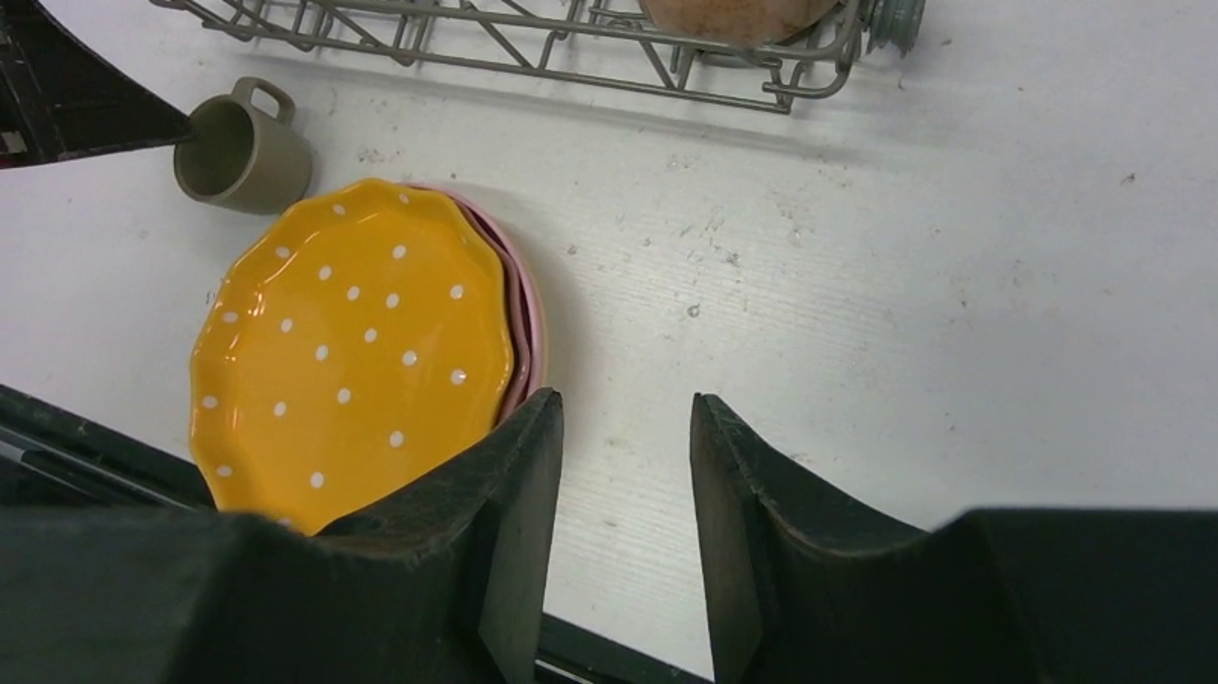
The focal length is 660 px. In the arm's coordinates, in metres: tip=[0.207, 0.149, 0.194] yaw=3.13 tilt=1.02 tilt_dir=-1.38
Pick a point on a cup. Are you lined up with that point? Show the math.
Cup: pixel (256, 180)
Going straight down, the gripper lands at: (745, 398)
Error right in the image ≈ -0.281 m
Error up in the image ≈ 0.128 m
Image right, in the arm's axes = (cos(yaw), sin(yaw)) = (cos(3.13), sin(3.13)) = (-1.000, 0.012)
Image up, in the arm's axes = (-sin(yaw), cos(yaw)) = (-0.012, -1.000)
Move = error right × image right + error up × image up = -0.281 × (-1.000, 0.012) + 0.128 × (-0.012, -1.000) = (0.279, -0.131) m
Goal = tip + move = (0.207, 0.149) + (0.279, -0.131) = (0.486, 0.018) m
Distance to move = √(0.279² + (-0.131)²) = 0.308 m
Lined up (within 0.02 m)? 0.308 ≥ 0.02, so no
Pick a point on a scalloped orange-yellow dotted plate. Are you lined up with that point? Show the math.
Scalloped orange-yellow dotted plate: pixel (354, 351)
Going straight down, the gripper lands at: (745, 398)
Error right in the image ≈ -0.198 m
Error up in the image ≈ 0.024 m
Image right, in the arm's axes = (cos(yaw), sin(yaw)) = (cos(3.13), sin(3.13)) = (-1.000, 0.012)
Image up, in the arm's axes = (-sin(yaw), cos(yaw)) = (-0.012, -1.000)
Move = error right × image right + error up × image up = -0.198 × (-1.000, 0.012) + 0.024 × (-0.012, -1.000) = (0.198, -0.026) m
Goal = tip + move = (0.207, 0.149) + (0.198, -0.026) = (0.405, 0.123) m
Distance to move = √(0.198² + (-0.026)²) = 0.200 m
Lined up (within 0.02 m)? 0.200 ≥ 0.02, so no
